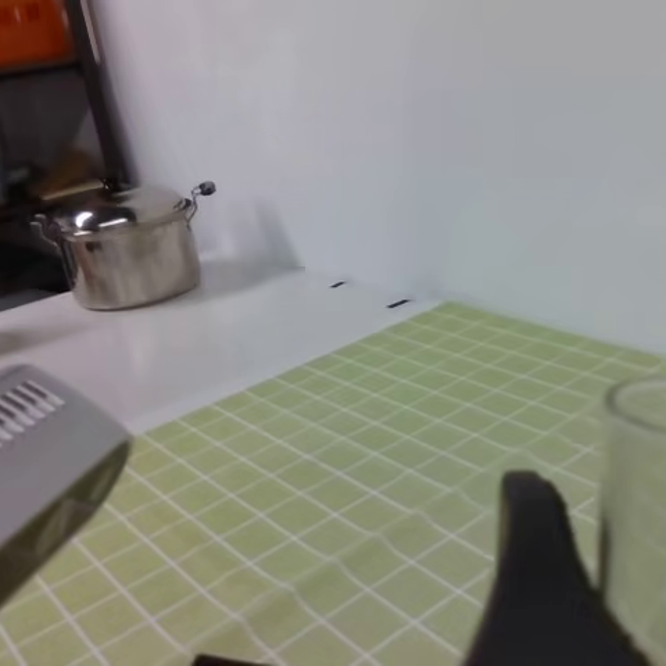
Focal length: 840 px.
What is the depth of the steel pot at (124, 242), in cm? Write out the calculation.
Physical span ≈ 18.7 cm
Opposite edges: (123, 191), (129, 307)
Span in the image = sqrt((129 - 123)^2 + (307 - 191)^2) = 116 px
Distance from the camera = focal length * physical span / span in the image = 840 * 18.7 / 116 = 135.4 cm
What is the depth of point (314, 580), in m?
0.59
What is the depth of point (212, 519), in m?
0.68
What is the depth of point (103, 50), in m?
1.65
